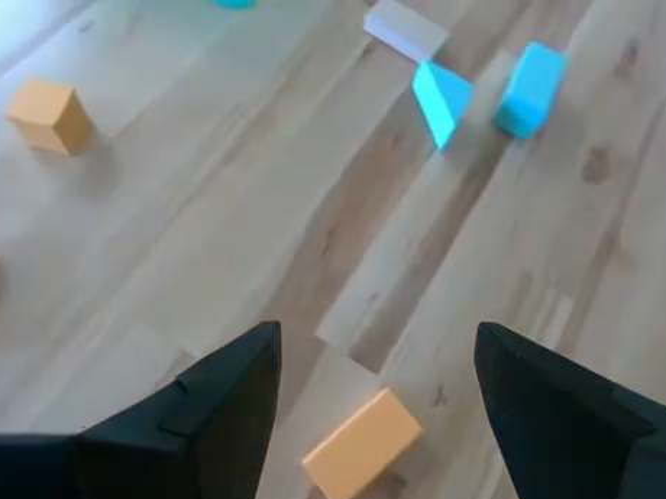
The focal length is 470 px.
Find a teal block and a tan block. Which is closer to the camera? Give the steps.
Teal block: pixel (442, 88), depth ≈ 31.7 cm
Tan block: pixel (45, 113), depth ≈ 26.9 cm
Depths: 26.9 < 31.7
Closer: tan block
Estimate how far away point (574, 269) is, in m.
0.32
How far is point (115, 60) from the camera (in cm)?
32.3
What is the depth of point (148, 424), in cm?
6.1
